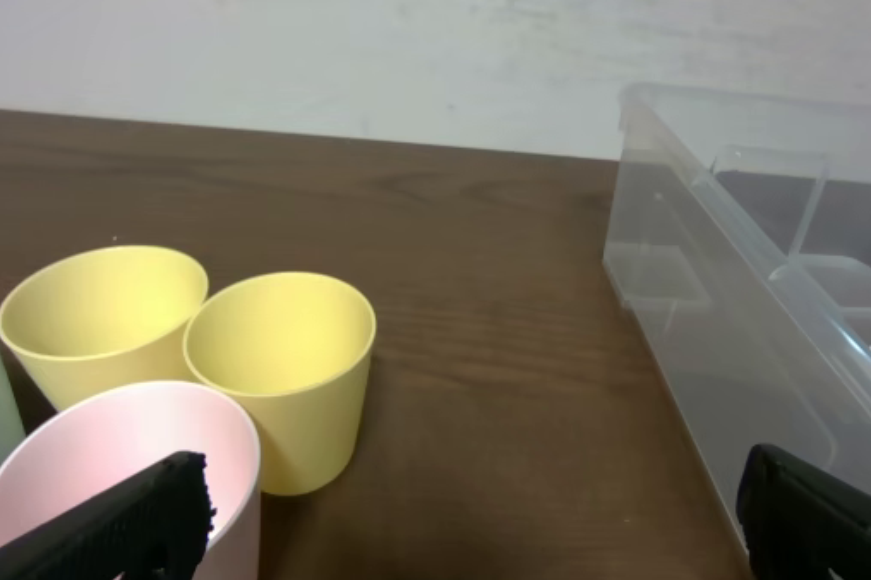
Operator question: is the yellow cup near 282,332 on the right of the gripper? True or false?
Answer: False
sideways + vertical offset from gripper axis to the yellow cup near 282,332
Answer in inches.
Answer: left by 3.5, down by 2.8
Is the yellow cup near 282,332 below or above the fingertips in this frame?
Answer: Above
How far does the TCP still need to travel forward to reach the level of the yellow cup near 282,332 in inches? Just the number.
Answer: 6.5
